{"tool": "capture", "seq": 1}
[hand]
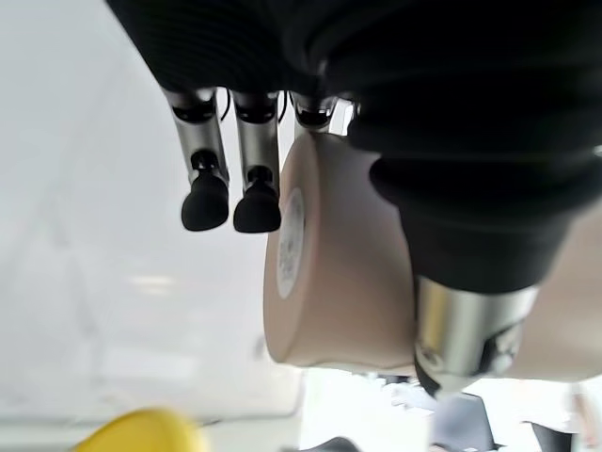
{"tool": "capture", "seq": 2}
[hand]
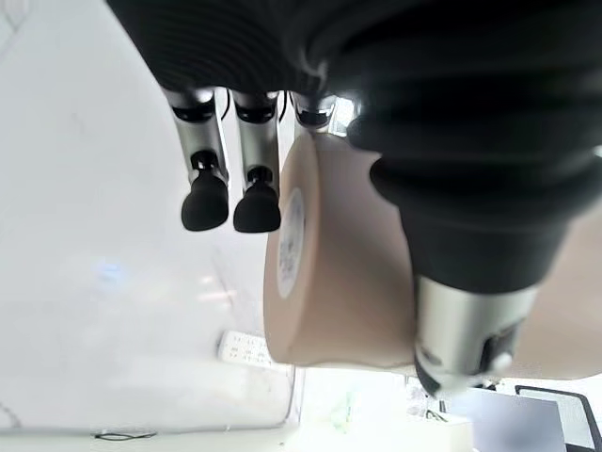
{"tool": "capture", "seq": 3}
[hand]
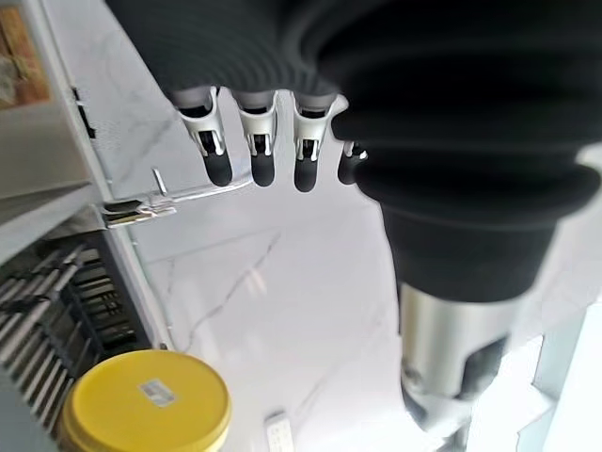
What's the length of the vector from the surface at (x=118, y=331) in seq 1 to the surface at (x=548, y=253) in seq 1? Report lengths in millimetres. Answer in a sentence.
The Euclidean distance from the surface at (x=118, y=331) in seq 1 to the surface at (x=548, y=253) in seq 1 measures 648 millimetres.

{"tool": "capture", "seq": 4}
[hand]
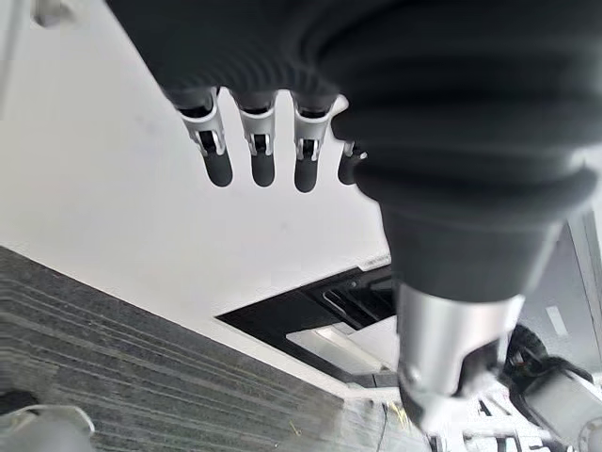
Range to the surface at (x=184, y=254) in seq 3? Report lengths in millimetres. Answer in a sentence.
The distance from the camera to the surface at (x=184, y=254) in seq 3 is 648 millimetres.

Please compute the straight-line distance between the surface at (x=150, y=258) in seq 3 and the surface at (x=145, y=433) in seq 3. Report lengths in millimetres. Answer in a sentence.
The surface at (x=150, y=258) in seq 3 and the surface at (x=145, y=433) in seq 3 sit about 392 millimetres from each other.

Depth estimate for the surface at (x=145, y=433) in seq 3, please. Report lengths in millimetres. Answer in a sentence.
The surface at (x=145, y=433) in seq 3 sits 304 millimetres from the camera.

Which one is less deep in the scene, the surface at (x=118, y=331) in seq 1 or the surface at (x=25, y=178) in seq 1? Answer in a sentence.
Of the surface at (x=118, y=331) in seq 1 and the surface at (x=25, y=178) in seq 1, the lower depth value goes to the surface at (x=25, y=178) in seq 1.

